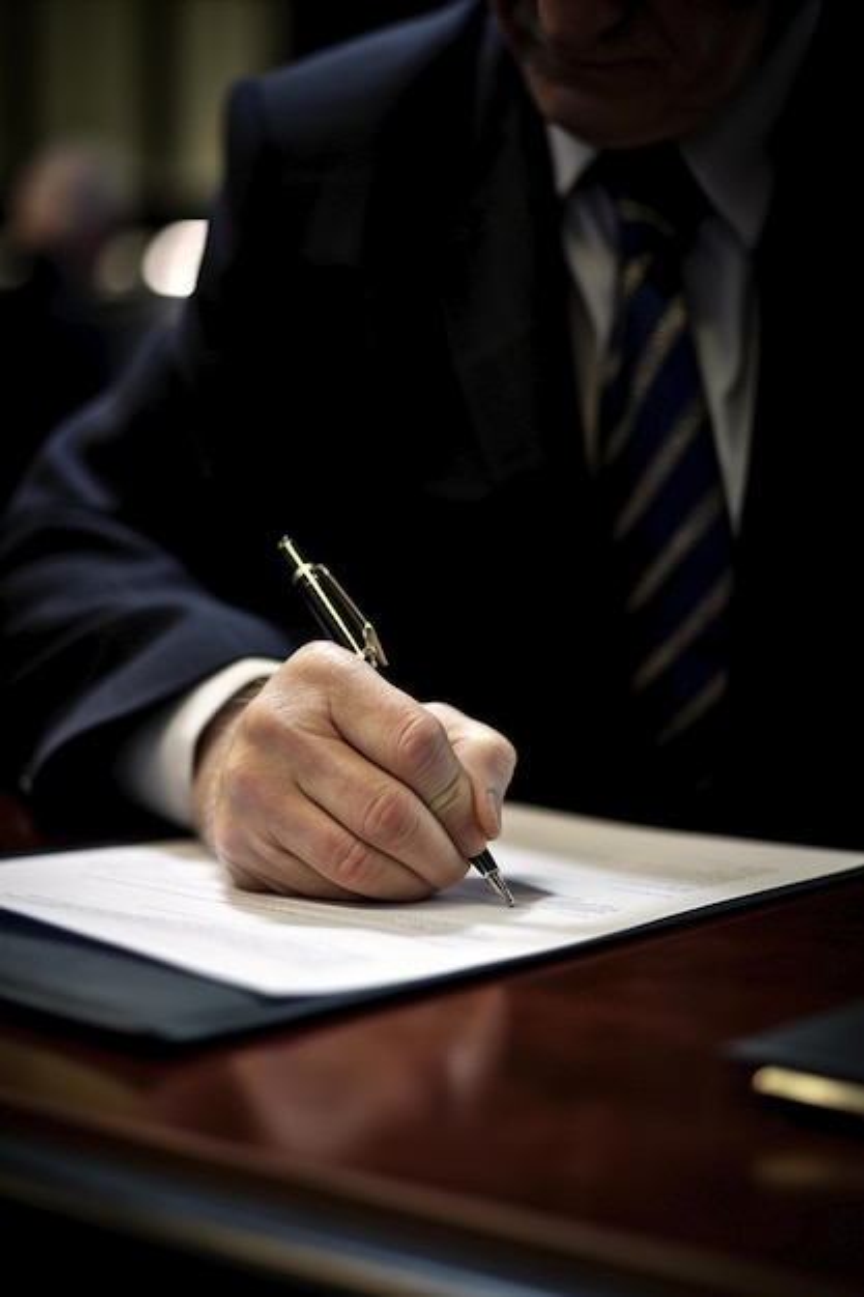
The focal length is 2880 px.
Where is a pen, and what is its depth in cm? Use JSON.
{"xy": [363, 645], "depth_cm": 97.7}
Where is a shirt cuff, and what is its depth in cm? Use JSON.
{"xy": [177, 742], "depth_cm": 107.3}
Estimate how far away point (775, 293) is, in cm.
118.1
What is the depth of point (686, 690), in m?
1.173
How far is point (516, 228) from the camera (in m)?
1.211
